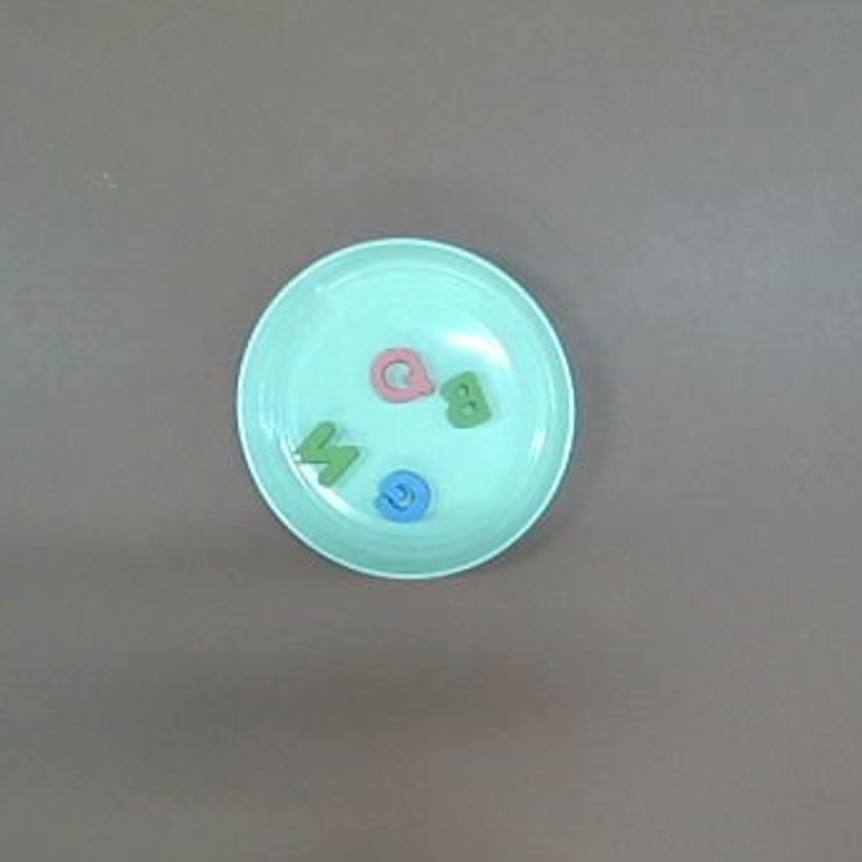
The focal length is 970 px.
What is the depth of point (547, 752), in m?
0.630
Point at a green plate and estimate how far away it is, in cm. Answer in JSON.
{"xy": [404, 409], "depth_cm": 59.1}
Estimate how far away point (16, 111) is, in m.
0.566
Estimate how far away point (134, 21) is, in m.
0.557
